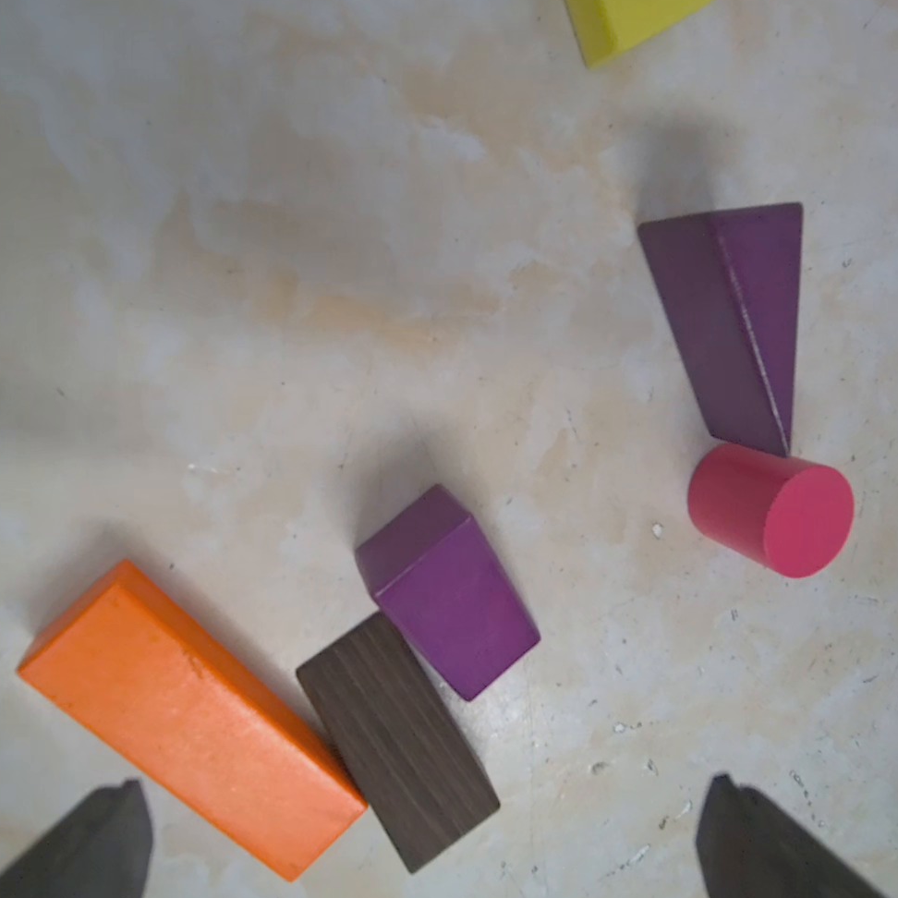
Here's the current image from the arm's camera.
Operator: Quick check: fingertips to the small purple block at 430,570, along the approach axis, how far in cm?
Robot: approximately 5.7 cm
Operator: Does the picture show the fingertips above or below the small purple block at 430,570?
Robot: below
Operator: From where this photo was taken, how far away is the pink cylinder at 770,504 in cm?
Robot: approximately 16.2 cm
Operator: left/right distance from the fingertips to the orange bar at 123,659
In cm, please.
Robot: 6.5 cm left
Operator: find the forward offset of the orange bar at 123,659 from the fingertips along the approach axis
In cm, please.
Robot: approximately 4.5 cm
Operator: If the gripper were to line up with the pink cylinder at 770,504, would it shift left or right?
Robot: right
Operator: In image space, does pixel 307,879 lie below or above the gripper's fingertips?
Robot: below
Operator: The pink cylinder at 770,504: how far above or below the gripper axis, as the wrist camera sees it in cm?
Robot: 0.4 cm up
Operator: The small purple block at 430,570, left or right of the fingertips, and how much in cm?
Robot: 0.6 cm right
